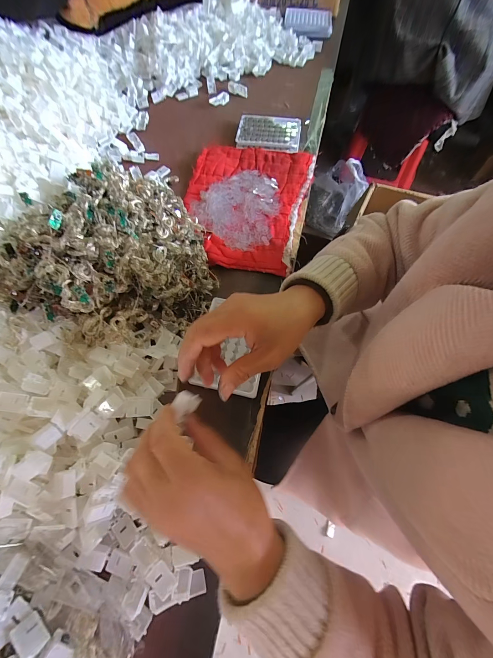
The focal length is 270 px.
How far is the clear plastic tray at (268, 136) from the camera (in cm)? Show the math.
Edges: (237, 130), (300, 136)
True size: about 13.5 cm
Size in pixels = sqrt((300 - 237)^2 + (136 - 130)^2) = 63 px
Distance from the camera = focal length * true size / size in pixels = 270 * 13.5 / 63 = 57.9 cm
